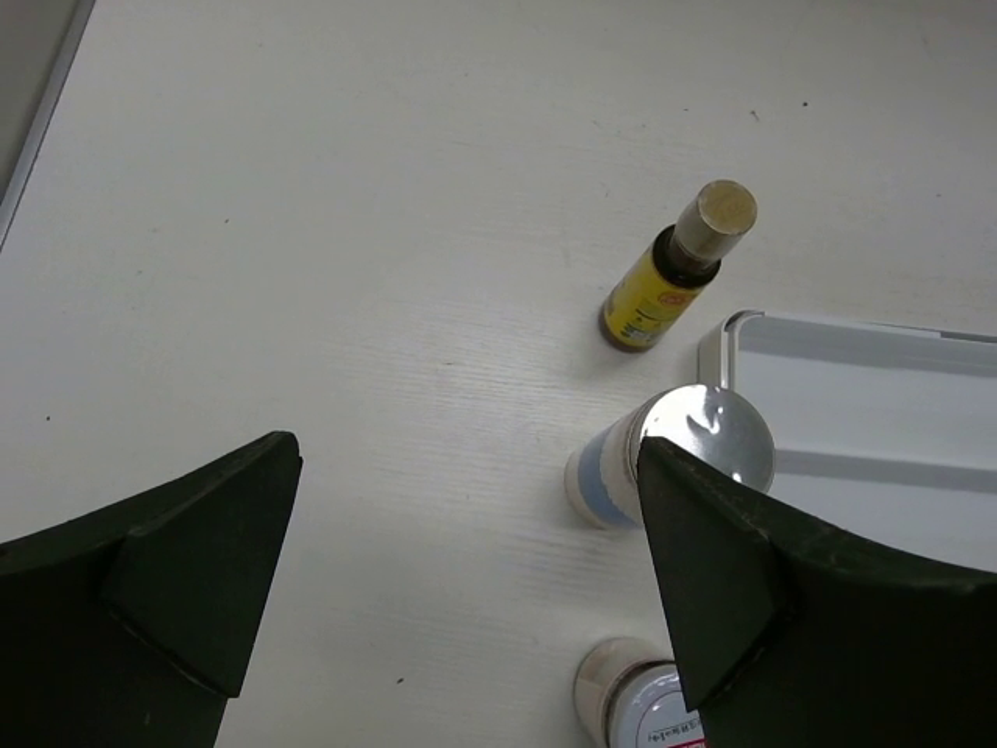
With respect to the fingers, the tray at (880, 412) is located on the right.
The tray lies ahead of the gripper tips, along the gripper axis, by 15.8 centimetres.
